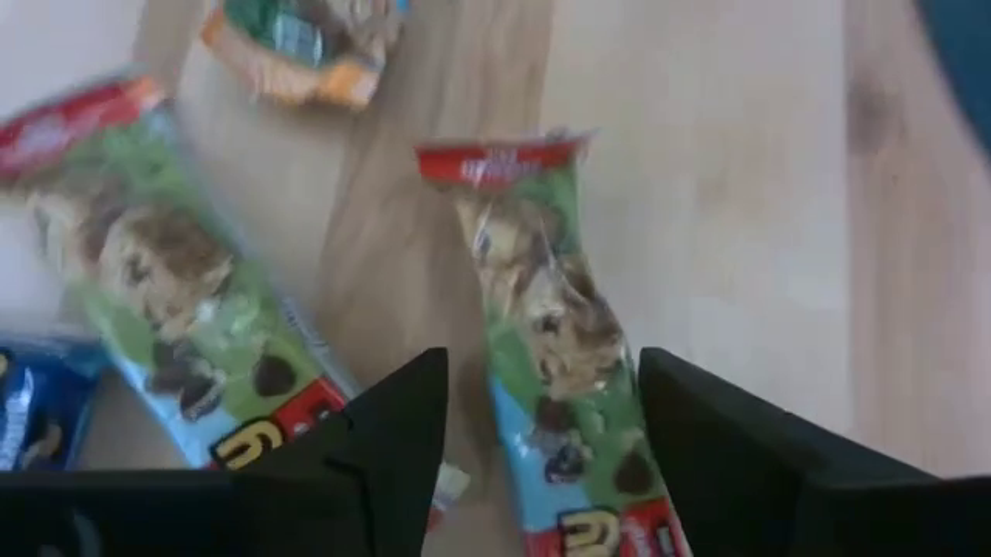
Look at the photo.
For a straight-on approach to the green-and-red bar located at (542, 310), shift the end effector 0.2 centimetres to the left and 1.6 centimetres up.
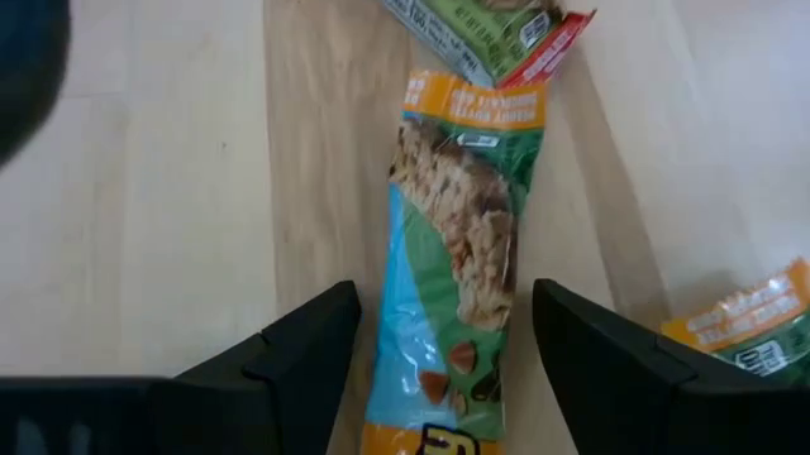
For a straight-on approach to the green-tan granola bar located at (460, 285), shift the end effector 0.1 centimetres to the right and 1.5 centimetres up.
